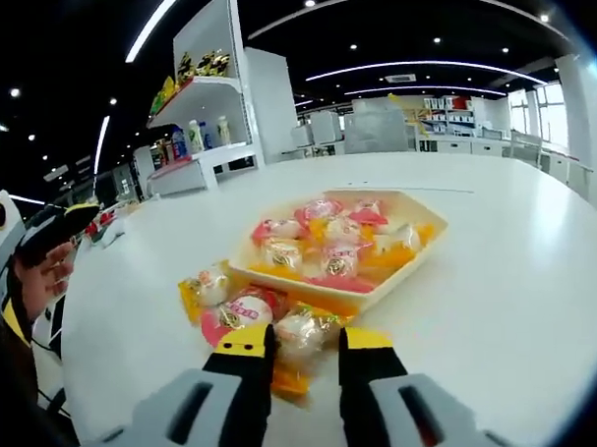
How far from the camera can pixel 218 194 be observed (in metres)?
0.680

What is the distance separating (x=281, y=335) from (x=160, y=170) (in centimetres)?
121.1

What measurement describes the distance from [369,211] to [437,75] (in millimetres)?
6476

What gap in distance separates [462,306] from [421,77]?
6711mm

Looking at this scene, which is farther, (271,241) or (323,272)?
(271,241)

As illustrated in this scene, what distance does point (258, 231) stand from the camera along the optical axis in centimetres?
23.2

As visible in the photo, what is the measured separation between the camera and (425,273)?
153mm

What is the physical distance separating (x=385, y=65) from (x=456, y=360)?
17.760ft

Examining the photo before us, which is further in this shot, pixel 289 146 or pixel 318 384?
pixel 289 146

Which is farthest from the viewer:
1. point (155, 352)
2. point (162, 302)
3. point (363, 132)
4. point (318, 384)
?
point (363, 132)

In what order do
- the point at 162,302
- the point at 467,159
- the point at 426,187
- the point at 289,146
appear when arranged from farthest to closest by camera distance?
the point at 289,146 > the point at 467,159 > the point at 426,187 > the point at 162,302

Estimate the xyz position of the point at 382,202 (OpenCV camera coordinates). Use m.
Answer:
(0.108, -0.027, 0.252)

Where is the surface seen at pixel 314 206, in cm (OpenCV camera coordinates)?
(2.0, -2.1, 25.8)

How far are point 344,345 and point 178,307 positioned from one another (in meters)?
0.170

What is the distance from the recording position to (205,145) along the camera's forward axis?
108.8cm

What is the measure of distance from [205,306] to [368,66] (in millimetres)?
5400

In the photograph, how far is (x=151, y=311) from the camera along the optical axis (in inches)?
6.57

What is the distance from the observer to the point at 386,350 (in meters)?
0.072

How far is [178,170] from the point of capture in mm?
901

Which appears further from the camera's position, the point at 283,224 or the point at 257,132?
the point at 257,132

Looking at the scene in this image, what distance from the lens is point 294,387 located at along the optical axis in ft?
0.273

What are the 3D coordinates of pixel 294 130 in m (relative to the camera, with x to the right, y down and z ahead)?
(-0.056, -1.207, 2.492)

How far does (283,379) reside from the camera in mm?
86
